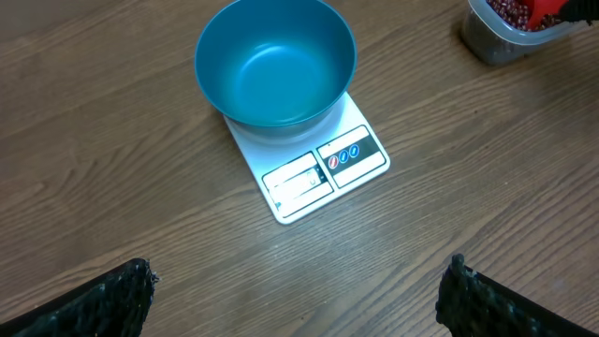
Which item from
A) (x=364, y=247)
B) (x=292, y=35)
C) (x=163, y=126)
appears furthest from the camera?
(x=163, y=126)

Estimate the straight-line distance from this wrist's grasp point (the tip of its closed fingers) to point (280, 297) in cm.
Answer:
26.3

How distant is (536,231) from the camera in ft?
1.147

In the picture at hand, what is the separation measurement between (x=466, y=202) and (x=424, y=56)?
0.701ft

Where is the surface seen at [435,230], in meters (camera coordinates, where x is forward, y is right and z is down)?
(0.353, 0.157, 0.072)

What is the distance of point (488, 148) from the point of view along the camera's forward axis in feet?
1.259

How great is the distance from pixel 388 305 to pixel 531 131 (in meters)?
0.289

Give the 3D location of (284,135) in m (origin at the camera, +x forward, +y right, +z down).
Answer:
(0.335, -0.018, -0.037)

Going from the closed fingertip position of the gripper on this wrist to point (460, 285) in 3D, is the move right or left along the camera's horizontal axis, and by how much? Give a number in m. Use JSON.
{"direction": "right", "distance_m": 0.046}

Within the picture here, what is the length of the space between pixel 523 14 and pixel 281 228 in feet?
1.303

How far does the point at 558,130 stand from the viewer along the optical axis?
0.388 metres

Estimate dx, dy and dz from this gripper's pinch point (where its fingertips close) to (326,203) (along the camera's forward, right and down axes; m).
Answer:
(0.268, 0.031, 0.007)

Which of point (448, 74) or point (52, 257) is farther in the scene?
point (448, 74)

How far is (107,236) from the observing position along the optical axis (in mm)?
361

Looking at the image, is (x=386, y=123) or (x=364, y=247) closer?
(x=364, y=247)

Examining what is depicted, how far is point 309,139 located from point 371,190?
0.320 feet

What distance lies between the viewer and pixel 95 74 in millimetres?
438

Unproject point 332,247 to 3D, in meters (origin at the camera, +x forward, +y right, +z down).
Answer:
(0.350, 0.036, 0.090)

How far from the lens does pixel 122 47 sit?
45.3 cm

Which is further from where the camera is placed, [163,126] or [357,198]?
[163,126]

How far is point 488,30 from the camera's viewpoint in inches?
14.51

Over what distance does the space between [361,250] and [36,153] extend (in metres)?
0.439

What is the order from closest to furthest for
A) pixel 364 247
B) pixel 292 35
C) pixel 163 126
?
1. pixel 364 247
2. pixel 292 35
3. pixel 163 126

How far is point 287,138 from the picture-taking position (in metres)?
0.349

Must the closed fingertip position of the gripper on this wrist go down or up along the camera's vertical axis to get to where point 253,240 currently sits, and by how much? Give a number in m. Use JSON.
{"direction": "down", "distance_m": 0.049}

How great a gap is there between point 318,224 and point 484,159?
0.224m

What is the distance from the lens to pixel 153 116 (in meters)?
0.412
